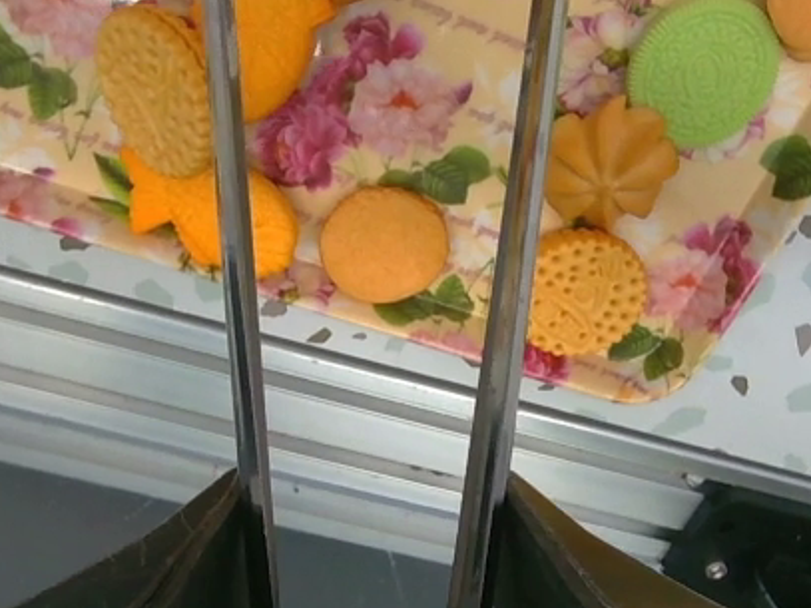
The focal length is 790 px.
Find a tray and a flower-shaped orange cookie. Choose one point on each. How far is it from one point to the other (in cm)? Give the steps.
Tray: pixel (2, 128), depth ≈ 25.4 cm
Flower-shaped orange cookie: pixel (610, 164), depth ≈ 23.7 cm
Gap across the image ≈ 19.4 cm
Depth gap = 25.4 - 23.7 = 1.7 cm
Total distance = √(gap across the image² + depth gap²) = √(19.4² + 1.7²) = 19.5 cm
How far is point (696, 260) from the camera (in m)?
0.274
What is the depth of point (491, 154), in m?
0.253
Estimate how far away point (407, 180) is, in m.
0.259
